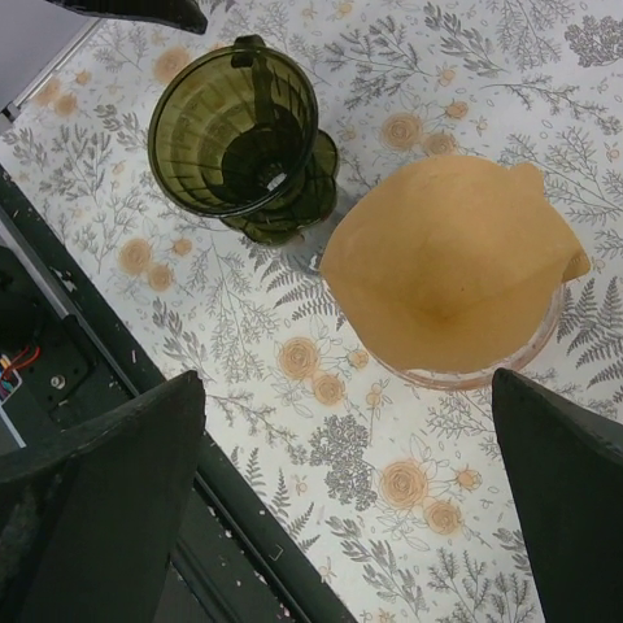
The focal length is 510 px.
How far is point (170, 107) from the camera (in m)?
0.303
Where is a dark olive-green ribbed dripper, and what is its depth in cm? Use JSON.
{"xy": [240, 155], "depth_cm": 34.8}
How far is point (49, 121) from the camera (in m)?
0.595
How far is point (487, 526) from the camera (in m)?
0.417
